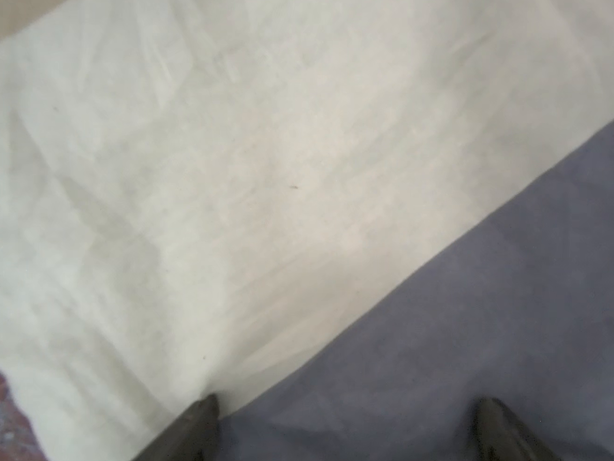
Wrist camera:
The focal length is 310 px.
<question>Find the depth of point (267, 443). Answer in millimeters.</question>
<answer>Point (267, 443) sits about 99 mm away.</answer>
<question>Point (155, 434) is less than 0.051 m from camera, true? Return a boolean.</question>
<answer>false</answer>
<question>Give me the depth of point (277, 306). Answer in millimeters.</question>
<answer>About 96 mm.</answer>
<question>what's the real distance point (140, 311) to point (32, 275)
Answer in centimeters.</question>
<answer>Best guess: 3.3 cm.</answer>
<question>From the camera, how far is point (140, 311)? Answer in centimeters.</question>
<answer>The camera is 10.0 cm from point (140, 311).</answer>
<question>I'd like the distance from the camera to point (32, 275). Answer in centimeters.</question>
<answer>About 10.3 cm.</answer>
